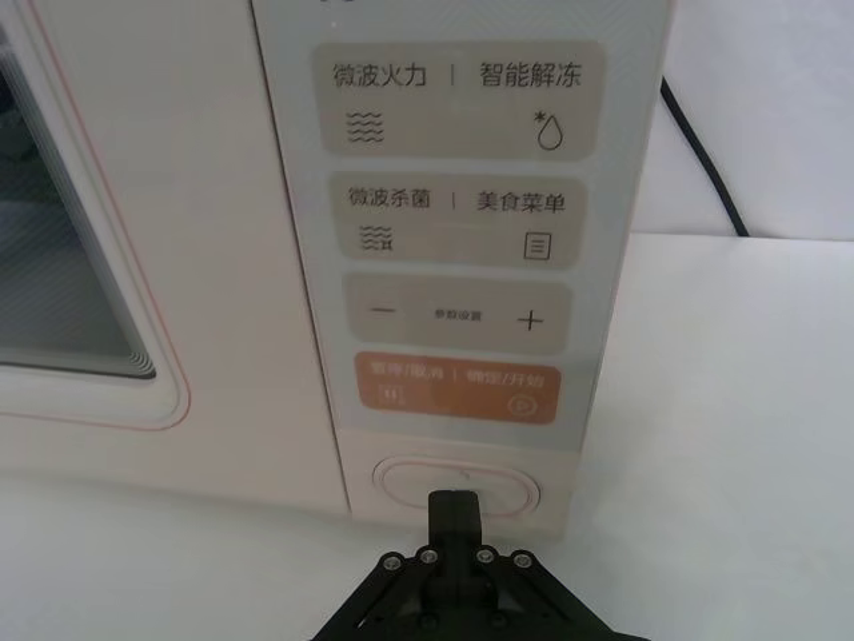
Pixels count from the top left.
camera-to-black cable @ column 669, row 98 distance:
14.2 inches
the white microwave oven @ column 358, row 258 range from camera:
5.2 inches
